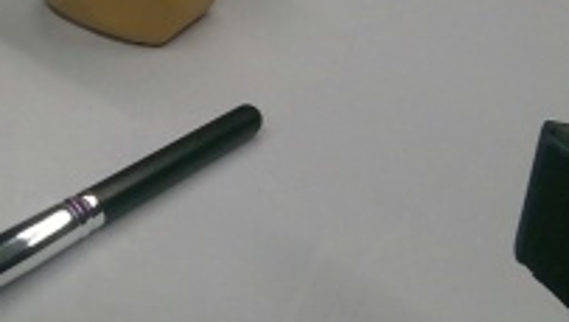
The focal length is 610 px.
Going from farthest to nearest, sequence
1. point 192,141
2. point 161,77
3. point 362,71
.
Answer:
point 362,71
point 161,77
point 192,141

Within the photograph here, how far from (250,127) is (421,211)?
63 mm

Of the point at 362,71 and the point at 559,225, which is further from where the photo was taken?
the point at 362,71

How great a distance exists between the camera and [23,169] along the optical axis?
192mm

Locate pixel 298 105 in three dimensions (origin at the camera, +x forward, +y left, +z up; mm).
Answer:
(245, -5, 22)

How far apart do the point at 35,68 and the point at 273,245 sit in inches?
4.85

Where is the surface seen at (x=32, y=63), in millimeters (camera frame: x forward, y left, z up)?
(236, 103, 40)

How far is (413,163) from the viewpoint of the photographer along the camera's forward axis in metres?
0.23

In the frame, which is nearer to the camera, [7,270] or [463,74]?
[7,270]

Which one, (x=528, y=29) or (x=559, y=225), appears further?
(x=528, y=29)

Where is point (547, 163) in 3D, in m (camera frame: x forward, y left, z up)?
(0.089, -0.034, 0.000)

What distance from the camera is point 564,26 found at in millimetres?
332

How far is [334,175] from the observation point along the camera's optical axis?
0.22 metres

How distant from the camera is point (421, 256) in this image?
198mm

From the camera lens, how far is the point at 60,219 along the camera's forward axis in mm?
166

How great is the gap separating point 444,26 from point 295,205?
0.15 metres

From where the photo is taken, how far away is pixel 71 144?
20.5cm

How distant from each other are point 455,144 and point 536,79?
7.0 cm

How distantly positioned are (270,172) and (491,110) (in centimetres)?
10.4

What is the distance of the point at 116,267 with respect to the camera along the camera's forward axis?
0.562 ft

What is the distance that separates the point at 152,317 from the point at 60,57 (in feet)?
0.43

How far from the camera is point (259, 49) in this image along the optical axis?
27.1cm

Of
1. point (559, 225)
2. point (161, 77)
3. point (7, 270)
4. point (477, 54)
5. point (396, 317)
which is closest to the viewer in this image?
point (559, 225)
